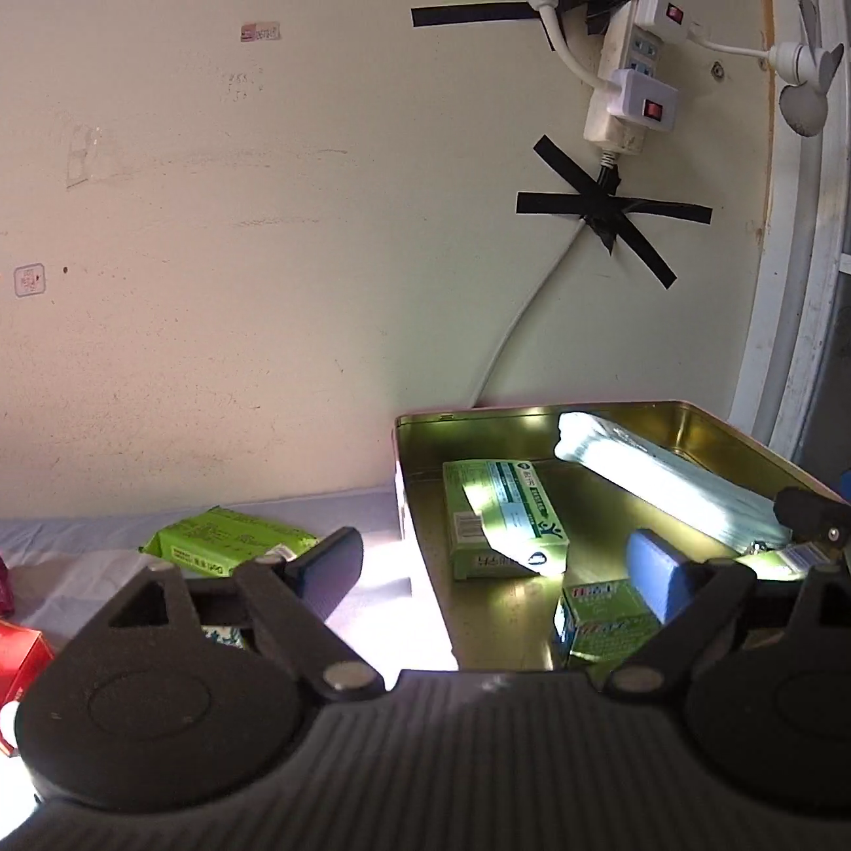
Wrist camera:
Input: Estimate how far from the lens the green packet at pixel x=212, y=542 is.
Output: 28.3 centimeters.
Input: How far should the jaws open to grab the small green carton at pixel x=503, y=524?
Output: 8.0 centimeters.
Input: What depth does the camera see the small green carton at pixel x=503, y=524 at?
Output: 34.0 centimeters.
